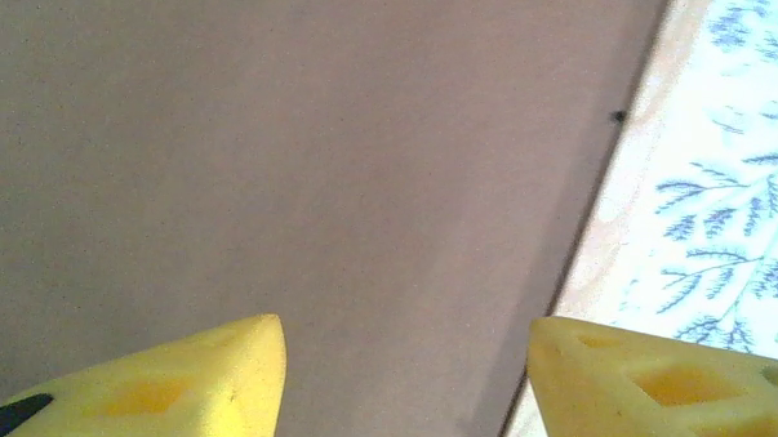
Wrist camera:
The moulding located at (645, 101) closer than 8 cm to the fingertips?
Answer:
No.
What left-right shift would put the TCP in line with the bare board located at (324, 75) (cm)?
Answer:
Around 4.3 cm to the left.
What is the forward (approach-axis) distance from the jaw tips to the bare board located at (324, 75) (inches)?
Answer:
Something like 5.6 in.
